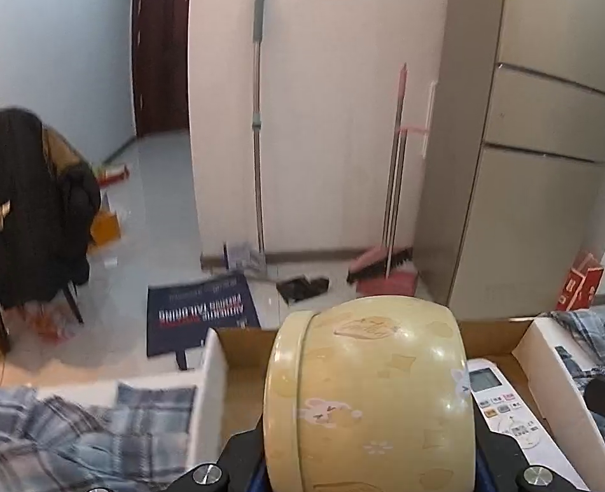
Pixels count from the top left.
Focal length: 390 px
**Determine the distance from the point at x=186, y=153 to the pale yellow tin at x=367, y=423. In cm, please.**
351.8 centimetres

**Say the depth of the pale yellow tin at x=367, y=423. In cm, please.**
7.3 centimetres

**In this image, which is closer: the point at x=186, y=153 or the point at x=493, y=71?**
The point at x=493, y=71

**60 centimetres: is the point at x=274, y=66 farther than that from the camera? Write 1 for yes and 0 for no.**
1

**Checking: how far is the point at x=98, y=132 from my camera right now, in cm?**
301.0 centimetres

